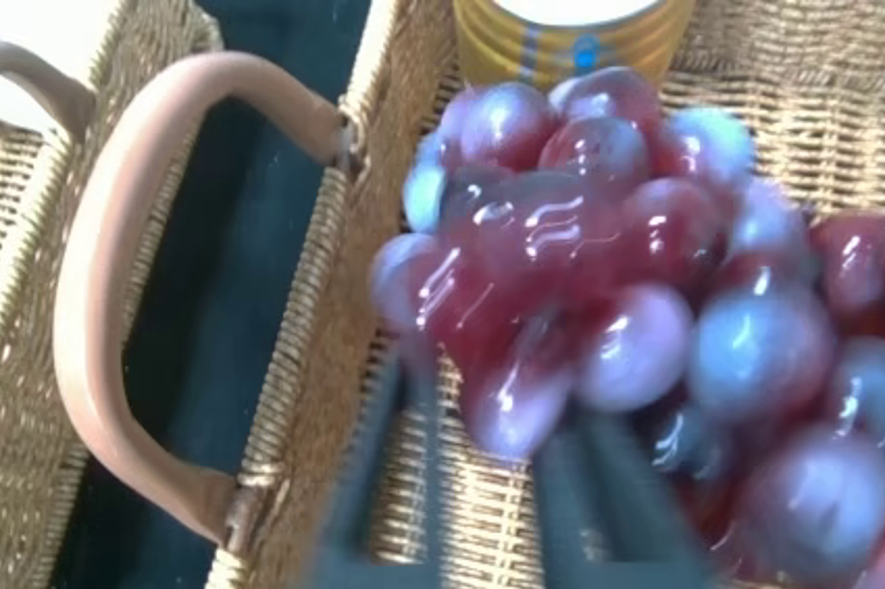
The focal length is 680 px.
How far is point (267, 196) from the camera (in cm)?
27.0
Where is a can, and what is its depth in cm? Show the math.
Pixel: (538, 42)
Edge pixels: (459, 44), (677, 44)
Span in the image = 677 - 459 = 218 px
Actual span ~ 5.9 cm
Distance = focal length * actual span / span in the image = 680 * 5.9 / 218 = 18.4 cm
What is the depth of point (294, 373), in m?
0.176
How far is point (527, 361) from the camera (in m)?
0.116
